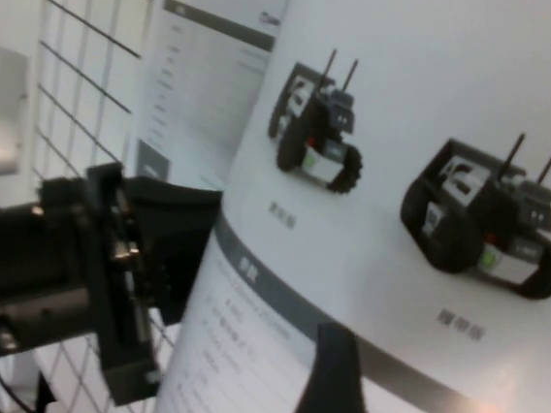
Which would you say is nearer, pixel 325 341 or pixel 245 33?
pixel 325 341

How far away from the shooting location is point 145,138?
41.4 centimetres

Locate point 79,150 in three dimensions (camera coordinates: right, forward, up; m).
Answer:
(-0.169, 0.505, 0.048)

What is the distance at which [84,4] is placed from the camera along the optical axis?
48.8 centimetres

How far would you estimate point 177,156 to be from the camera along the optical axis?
0.382 meters

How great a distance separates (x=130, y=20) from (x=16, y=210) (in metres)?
0.222

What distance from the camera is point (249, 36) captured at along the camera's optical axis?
31.9 centimetres

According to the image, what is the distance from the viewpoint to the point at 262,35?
309 mm

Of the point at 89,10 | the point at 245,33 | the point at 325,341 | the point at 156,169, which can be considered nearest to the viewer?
the point at 325,341

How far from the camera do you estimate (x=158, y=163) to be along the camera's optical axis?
40.0cm

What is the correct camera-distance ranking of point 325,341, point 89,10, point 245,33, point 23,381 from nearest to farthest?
point 325,341
point 245,33
point 89,10
point 23,381

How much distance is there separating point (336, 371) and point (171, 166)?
31.0 cm

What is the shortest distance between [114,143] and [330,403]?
0.400 metres

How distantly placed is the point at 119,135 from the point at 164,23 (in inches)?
3.84

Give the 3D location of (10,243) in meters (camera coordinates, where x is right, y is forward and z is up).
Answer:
(-0.111, 0.245, -0.016)

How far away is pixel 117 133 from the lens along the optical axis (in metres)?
0.449

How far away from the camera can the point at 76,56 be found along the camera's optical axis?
0.505 metres

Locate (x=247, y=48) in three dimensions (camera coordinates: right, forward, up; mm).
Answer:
(-15, 320, 85)

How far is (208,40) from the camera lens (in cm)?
35.1

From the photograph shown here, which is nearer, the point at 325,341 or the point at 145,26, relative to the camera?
the point at 325,341

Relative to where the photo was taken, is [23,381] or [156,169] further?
[23,381]

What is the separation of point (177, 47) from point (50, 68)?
0.225m

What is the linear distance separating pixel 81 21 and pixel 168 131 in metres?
0.174
